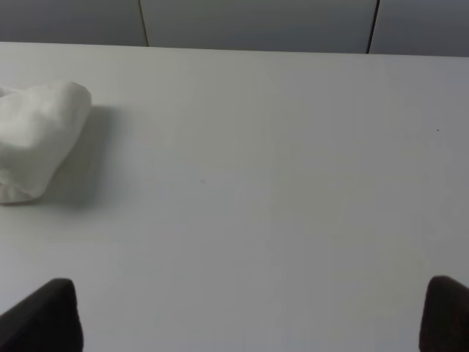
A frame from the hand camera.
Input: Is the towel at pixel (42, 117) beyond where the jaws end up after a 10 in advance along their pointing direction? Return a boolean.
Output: True
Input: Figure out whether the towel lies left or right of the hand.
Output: left
